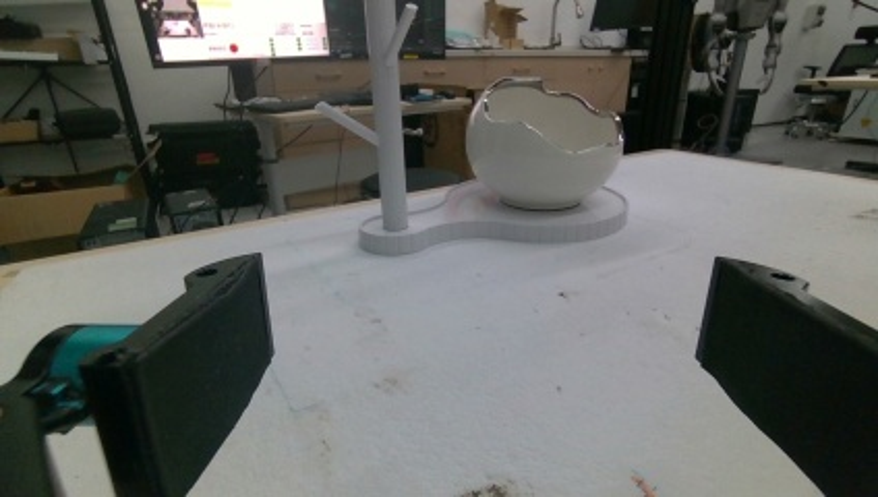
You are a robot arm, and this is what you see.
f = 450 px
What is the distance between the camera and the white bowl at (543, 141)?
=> The depth is 34.2 centimeters.
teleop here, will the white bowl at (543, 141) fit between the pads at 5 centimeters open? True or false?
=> false
